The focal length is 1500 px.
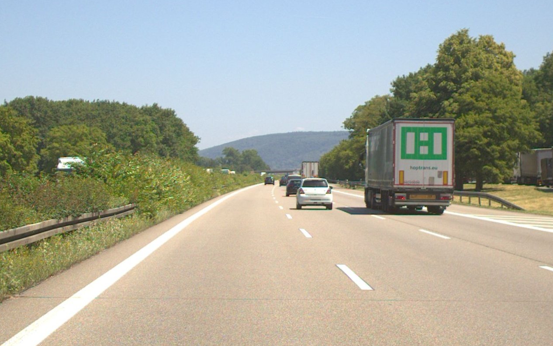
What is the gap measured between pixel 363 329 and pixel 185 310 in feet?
8.86

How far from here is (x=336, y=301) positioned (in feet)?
59.7

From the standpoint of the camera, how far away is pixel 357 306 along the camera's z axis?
57.6ft

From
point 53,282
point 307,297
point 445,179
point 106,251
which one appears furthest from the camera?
point 445,179

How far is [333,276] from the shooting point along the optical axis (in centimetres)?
2281

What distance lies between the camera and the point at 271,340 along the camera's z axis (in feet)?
45.7

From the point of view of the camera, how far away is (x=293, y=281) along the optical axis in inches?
851

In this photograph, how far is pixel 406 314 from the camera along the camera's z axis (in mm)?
16650

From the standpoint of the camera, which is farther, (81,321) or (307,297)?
(307,297)

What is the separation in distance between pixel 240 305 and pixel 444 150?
44.3 m

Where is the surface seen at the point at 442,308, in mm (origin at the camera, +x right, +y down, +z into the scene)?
(1943, 1565, 17482)

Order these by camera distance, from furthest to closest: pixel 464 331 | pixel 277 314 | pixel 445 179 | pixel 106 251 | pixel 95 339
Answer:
pixel 445 179, pixel 106 251, pixel 277 314, pixel 464 331, pixel 95 339

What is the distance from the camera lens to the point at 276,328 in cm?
1500

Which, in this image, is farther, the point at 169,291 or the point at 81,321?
the point at 169,291

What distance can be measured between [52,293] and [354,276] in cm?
552

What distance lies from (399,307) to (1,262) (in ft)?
17.5

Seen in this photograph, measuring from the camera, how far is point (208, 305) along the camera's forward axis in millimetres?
17496

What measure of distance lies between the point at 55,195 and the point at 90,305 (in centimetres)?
1132

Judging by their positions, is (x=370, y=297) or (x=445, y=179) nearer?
(x=370, y=297)

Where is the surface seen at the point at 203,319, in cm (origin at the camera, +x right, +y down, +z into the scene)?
(-77, 153, 1569)

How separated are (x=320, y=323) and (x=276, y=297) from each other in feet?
10.1

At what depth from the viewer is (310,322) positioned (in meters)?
15.6

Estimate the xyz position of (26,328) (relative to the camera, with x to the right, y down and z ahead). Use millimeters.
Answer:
(-2439, 1508, 14582)
